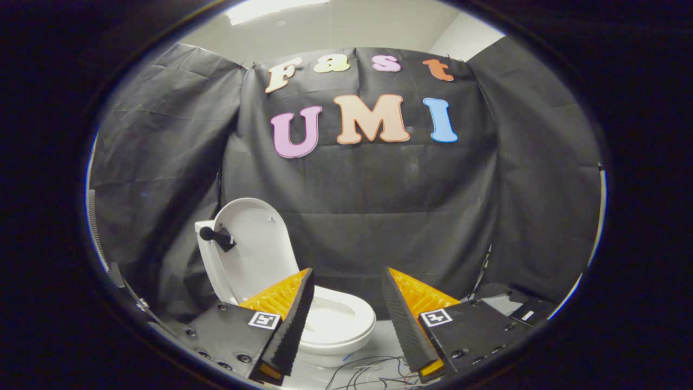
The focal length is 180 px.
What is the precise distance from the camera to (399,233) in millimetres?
799

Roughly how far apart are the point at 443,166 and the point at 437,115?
0.309m

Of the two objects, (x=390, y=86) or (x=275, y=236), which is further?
(x=390, y=86)

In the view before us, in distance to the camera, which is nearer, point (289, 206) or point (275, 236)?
point (275, 236)

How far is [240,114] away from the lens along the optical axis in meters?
0.840

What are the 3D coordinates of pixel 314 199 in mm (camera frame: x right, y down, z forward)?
(-170, -16, 832)

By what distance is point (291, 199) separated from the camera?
847mm

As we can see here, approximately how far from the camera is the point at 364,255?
818 millimetres

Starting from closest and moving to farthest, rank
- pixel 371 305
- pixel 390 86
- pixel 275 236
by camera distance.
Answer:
pixel 275 236 < pixel 390 86 < pixel 371 305

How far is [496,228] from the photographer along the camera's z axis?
727mm

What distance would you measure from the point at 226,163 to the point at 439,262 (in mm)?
1353

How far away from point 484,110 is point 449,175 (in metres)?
0.581

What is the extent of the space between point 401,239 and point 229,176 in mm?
1019

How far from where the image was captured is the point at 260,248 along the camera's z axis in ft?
1.821

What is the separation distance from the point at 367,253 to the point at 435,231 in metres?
0.353

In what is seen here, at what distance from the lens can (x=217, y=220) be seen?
1.338 ft

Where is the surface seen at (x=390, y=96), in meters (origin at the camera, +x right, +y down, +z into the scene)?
(0.199, -0.611, 0.727)

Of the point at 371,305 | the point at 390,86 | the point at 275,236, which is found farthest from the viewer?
the point at 371,305

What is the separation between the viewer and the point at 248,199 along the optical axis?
0.521 metres

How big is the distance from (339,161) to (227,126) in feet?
2.503

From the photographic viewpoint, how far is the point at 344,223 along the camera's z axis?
81.9cm

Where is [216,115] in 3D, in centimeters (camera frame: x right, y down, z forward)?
(-78.7, -58.7, 69.0)
